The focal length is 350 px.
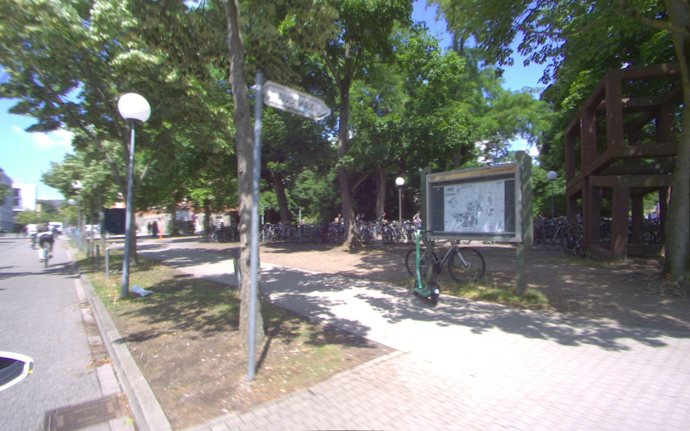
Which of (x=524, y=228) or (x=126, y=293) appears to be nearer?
(x=524, y=228)

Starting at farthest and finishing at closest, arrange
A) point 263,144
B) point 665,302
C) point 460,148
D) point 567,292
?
point 460,148, point 567,292, point 665,302, point 263,144

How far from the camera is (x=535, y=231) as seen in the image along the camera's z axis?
547 centimetres

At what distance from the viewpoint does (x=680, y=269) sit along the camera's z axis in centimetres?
577

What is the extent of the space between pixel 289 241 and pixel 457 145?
38.5 ft

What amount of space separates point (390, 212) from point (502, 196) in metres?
33.8

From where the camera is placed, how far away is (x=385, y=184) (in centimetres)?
3039

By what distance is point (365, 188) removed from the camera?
34.7 m

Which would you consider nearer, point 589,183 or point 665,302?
point 665,302

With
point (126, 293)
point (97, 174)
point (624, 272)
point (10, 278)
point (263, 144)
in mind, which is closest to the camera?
point (263, 144)

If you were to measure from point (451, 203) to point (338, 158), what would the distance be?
806 centimetres

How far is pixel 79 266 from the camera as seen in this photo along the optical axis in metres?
12.2

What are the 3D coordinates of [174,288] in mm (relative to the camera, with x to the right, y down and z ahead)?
(-3708, 1380, 7670)

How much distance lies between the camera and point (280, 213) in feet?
156

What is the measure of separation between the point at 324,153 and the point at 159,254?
918 cm

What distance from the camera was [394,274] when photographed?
28.5ft

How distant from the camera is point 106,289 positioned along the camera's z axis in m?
7.51

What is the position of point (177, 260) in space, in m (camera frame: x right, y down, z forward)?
(-6.19, 1.37, 12.98)

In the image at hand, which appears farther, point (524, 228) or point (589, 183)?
point (589, 183)

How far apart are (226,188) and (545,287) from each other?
131ft

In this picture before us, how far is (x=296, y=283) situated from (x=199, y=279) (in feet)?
8.85

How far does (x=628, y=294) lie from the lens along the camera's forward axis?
5.60 metres

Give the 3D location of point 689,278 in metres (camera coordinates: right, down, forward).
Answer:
(5.55, 0.87, 5.69)
